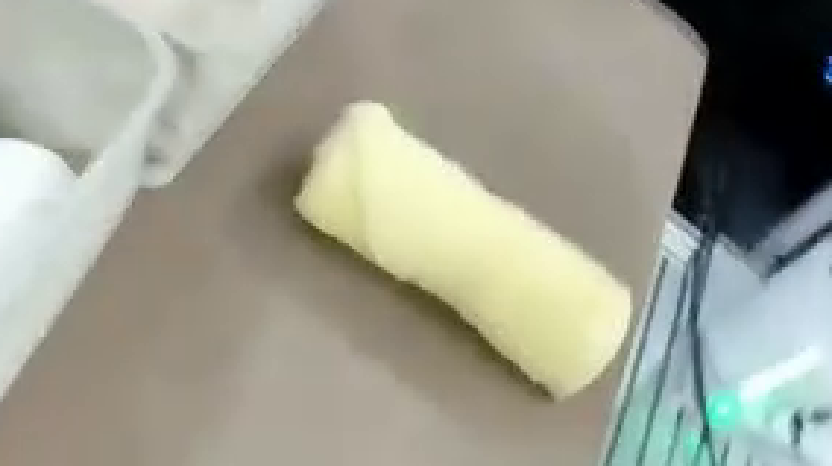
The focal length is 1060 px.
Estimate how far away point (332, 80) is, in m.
0.703
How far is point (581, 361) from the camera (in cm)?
62.4
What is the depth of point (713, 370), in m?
0.996
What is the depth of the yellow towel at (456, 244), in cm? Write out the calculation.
True size ≈ 21.2 cm
Edges: (319, 145), (611, 357)
Size in the image = √((611 − 319)² + (357 − 145)²) = 361 px
Distance = focal length × true size / size in the image = 1060 × 21.2 / 361 = 62.2 cm
